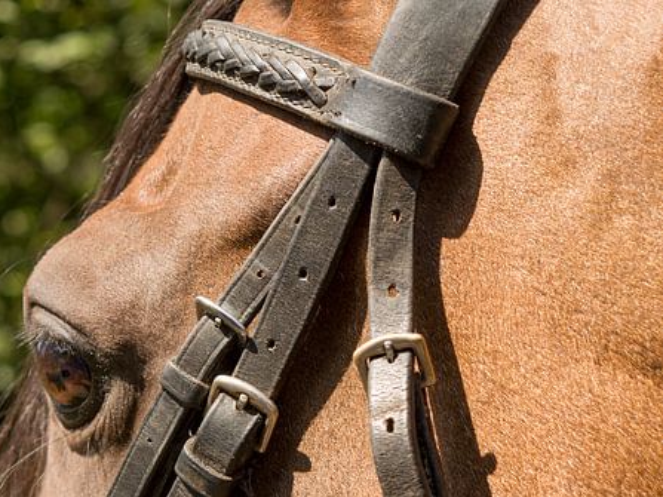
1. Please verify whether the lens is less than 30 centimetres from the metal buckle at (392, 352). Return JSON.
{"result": false}
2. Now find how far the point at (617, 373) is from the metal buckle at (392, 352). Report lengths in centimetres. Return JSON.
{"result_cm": 6.9}
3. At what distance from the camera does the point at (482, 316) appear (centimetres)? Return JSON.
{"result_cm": 61.6}
